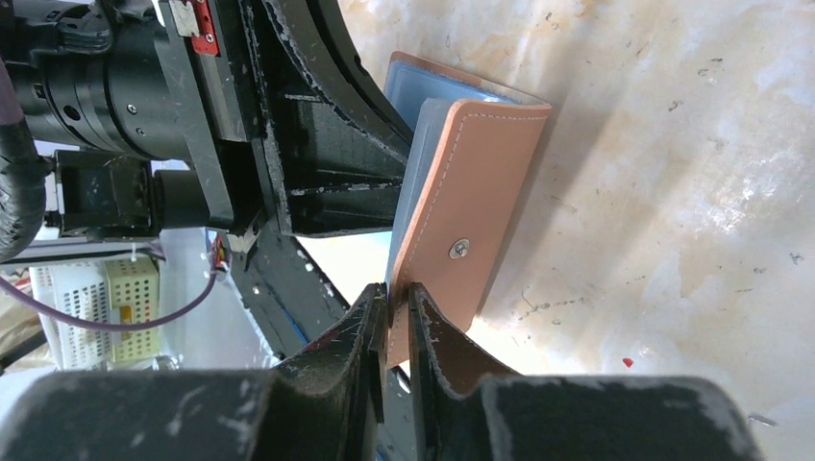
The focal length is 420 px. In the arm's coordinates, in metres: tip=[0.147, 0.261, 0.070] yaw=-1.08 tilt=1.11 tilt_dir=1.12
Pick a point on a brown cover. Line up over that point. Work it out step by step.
Brown cover: at (490, 133)
Where the gripper would land: (466, 279)
Gap right in the picture ~ 0.029 m
Gap up in the picture ~ 0.052 m
Picture right, in the arm's axes = (cos(yaw), sin(yaw)) = (cos(-1.08), sin(-1.08)) = (0.471, -0.882)
Picture up, in the arm's axes = (-sin(yaw), cos(yaw)) = (0.882, 0.471)
Move = gap right * picture right + gap up * picture up = 0.029 * (0.471, -0.882) + 0.052 * (0.882, 0.471) = (0.060, -0.001) m
Goal = tip + move = (0.147, 0.261) + (0.060, -0.001) = (0.207, 0.260) m
Distance to move = sqrt(0.060**2 + (-0.001)**2) = 0.060 m
Lined up before moving (within 0.02 m)? 0.060 >= 0.02, so no
